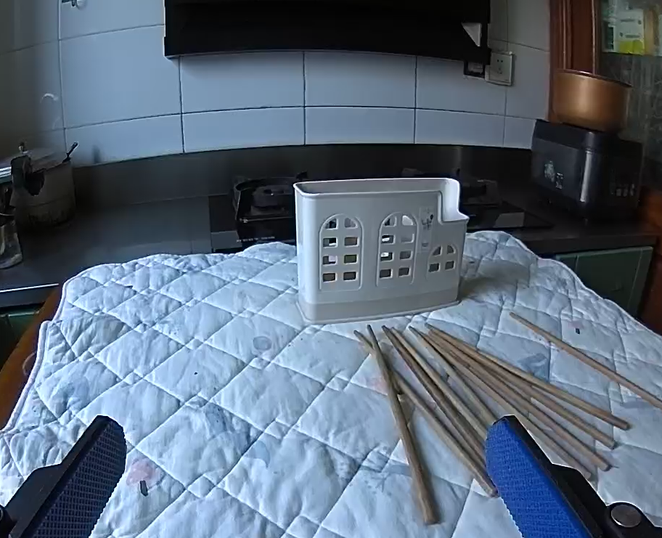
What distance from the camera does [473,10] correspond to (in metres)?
1.074

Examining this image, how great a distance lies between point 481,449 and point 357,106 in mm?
1066

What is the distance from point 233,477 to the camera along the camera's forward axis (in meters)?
0.278

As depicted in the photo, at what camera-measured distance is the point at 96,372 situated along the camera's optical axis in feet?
1.247

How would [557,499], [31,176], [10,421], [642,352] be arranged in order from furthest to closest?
1. [31,176]
2. [642,352]
3. [10,421]
4. [557,499]

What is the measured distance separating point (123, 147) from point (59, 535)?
1.174 m

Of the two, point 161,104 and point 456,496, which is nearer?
point 456,496

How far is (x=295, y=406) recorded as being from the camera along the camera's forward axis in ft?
1.149

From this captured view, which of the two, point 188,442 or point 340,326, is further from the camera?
point 340,326

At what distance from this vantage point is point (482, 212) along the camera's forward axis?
999mm

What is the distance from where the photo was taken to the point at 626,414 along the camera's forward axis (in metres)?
0.325

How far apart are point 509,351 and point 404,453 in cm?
19.0

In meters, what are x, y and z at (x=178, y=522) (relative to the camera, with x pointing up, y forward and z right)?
(-0.158, 0.236, -0.094)

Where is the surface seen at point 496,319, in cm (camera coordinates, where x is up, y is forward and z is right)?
(-5.7, 49.1, 19.2)

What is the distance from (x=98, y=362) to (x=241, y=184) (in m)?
0.665

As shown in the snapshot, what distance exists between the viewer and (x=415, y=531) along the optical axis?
23.6cm

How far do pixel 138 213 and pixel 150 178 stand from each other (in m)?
0.141

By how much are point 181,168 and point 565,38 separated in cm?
126.7

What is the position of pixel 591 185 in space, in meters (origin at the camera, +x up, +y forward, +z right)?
(0.211, 0.955, 0.640)

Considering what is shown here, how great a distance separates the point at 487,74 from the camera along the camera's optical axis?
1245 mm

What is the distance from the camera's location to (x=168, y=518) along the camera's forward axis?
0.238m

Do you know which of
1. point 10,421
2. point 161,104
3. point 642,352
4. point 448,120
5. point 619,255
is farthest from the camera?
point 448,120

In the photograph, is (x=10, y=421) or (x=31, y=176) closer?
(x=10, y=421)
